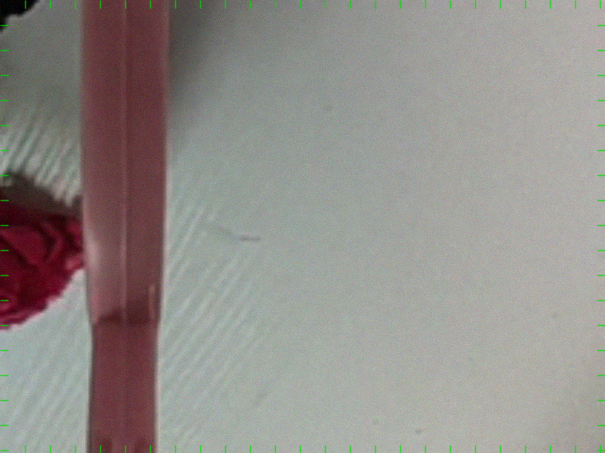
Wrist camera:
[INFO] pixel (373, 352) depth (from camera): 27 cm
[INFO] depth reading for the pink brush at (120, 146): 9 cm
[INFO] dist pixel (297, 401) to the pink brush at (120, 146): 19 cm
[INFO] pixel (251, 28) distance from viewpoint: 22 cm
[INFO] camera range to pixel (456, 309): 27 cm
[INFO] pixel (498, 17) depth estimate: 24 cm
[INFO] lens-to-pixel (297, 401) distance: 27 cm
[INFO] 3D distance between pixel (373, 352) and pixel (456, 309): 3 cm
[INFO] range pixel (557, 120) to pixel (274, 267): 11 cm
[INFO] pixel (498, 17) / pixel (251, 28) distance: 8 cm
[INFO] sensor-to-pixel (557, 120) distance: 26 cm
